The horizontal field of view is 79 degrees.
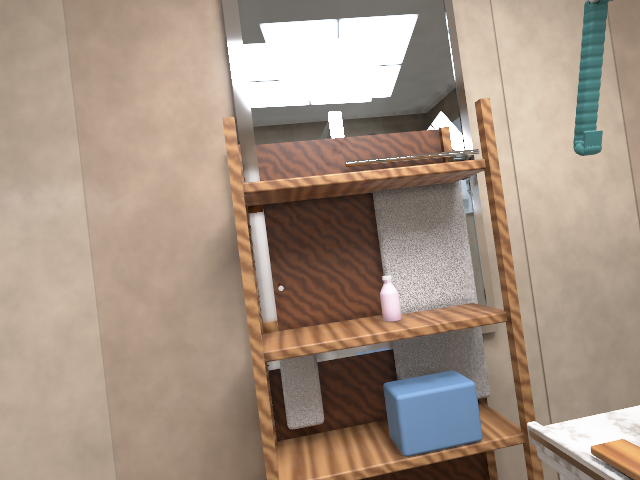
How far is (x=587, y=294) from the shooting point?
4.848 ft

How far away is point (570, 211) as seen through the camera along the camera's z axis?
4.867ft

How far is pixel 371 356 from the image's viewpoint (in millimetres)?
1317

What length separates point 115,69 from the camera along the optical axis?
4.166ft

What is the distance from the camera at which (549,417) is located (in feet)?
4.698

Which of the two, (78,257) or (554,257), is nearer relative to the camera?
(78,257)

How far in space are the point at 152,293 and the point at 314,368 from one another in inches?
22.61

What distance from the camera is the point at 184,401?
1.253 m

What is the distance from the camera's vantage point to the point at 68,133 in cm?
124.0

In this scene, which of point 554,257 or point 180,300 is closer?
point 180,300

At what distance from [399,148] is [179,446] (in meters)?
1.228

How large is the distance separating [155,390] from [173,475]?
275 millimetres

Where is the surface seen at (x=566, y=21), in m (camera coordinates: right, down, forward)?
(0.962, -0.853, 1.519)

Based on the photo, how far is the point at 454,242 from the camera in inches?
52.59

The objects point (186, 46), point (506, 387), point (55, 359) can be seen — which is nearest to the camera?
point (55, 359)

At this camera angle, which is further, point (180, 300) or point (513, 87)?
point (513, 87)

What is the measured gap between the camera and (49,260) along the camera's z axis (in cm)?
121.5

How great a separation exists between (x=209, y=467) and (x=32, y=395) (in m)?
0.587

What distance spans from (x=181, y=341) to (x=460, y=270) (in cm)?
95.9

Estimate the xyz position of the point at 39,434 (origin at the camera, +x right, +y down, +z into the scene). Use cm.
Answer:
(-85.6, 59.4, 118.9)

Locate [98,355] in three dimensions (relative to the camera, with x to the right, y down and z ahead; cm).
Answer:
(-69.6, 36.3, 122.3)

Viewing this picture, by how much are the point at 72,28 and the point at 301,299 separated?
3.769ft

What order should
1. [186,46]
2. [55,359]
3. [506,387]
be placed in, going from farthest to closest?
[506,387] → [186,46] → [55,359]
